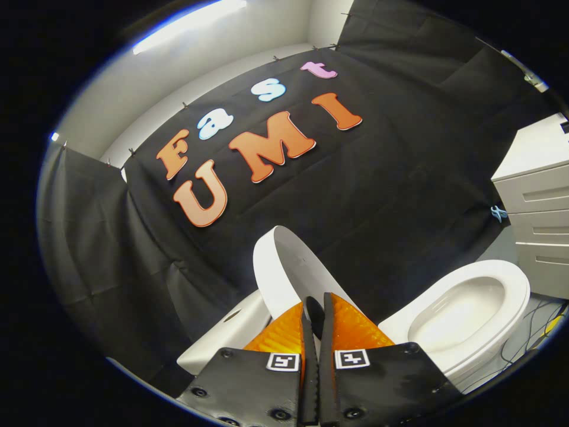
[request] From where the camera sits, does point 368,244 lie nearer than point 188,156? Reply YES or NO.
[reply] YES
[request] Could you tell me how far apart point 305,103 and point 188,156 really are? Use centimeters.
[reply] Straight line: 76.6 cm.
[request] Quick one: depth of point 353,194? Use centimeters.
[reply] Point 353,194 sits about 85.7 cm away.
[request] Depth of point 305,103 from the viewer? Use centimeters.
[reply] Estimated at 96.3 cm.
[request] For this image, is point 214,226 less than 50 cm away from the camera? Reply YES or NO.
[reply] NO
[request] Where along the depth axis is point 165,136, counting from the camera? Use centimeters.
[reply] Around 110.2 cm.
